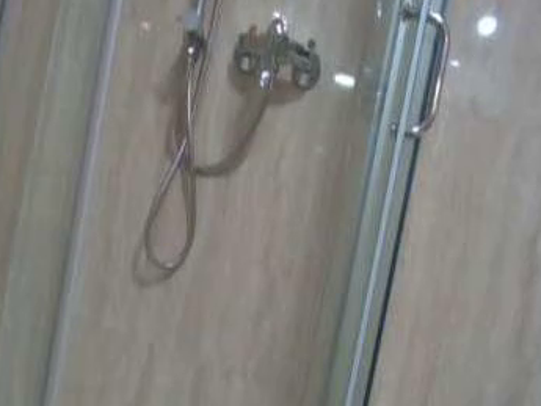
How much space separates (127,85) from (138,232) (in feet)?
0.955

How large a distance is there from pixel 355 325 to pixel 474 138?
25.23 inches

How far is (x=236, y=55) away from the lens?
133.5cm

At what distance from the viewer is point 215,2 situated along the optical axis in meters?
1.350

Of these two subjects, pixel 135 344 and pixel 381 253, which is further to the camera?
pixel 135 344

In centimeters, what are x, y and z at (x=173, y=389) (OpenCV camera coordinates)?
(-24.5, 35.2, 124.4)

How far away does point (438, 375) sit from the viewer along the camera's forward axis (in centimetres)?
127.5

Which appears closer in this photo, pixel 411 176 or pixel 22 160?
pixel 411 176

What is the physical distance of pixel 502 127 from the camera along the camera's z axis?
1340 mm

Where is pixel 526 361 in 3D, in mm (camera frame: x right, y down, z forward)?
(597, 285, 1285)

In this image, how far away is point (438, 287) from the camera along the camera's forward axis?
1297mm

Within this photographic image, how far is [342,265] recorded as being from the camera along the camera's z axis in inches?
47.71

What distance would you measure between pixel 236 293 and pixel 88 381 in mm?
420

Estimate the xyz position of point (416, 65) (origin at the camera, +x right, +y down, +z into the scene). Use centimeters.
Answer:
(23.6, -16.9, 91.5)

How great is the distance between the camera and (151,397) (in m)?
1.241

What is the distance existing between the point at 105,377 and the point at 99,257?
0.232 meters

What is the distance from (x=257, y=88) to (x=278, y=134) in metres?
0.102

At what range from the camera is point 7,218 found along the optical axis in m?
1.213

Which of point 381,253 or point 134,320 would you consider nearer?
point 381,253

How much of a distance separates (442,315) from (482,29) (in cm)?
52.8

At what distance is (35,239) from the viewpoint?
1.270 metres
